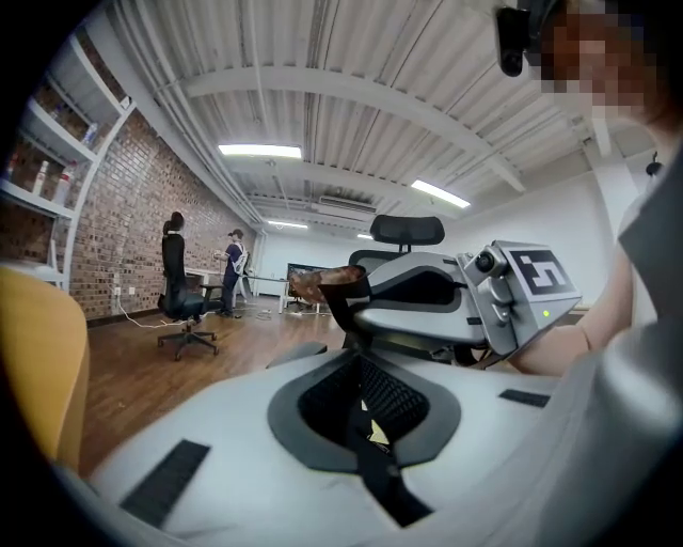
Check the photo: how much farther is the spot at pixel (498, 232) than the spot at pixel (205, 294) (meters)? Leave out the unit.
1.46
Which of the two, the spot at pixel (266, 209) or the spot at pixel (352, 276), is further from the camera?
spot at pixel (266, 209)
Between the spot at pixel (426, 189) and the spot at pixel (378, 310), which is at greater depth?
spot at pixel (426, 189)
